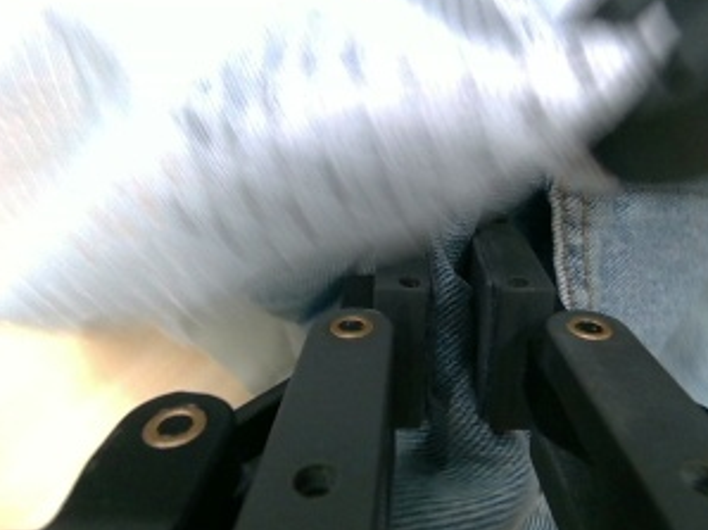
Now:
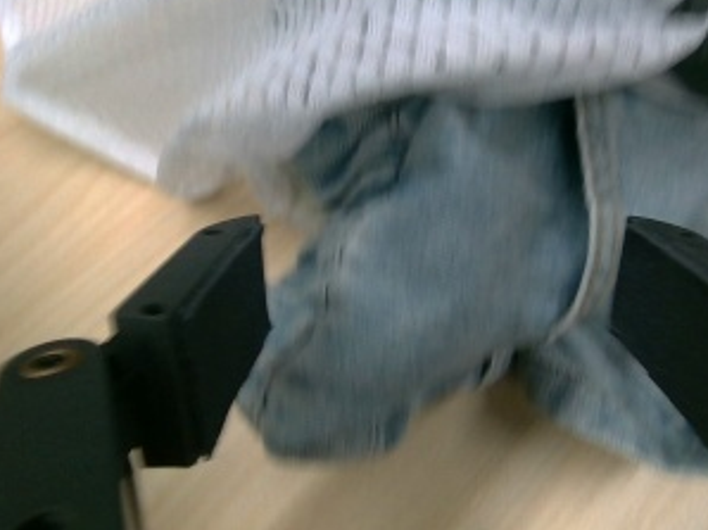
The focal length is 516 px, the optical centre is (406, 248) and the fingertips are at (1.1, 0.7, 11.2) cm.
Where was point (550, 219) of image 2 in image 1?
[460, 362]
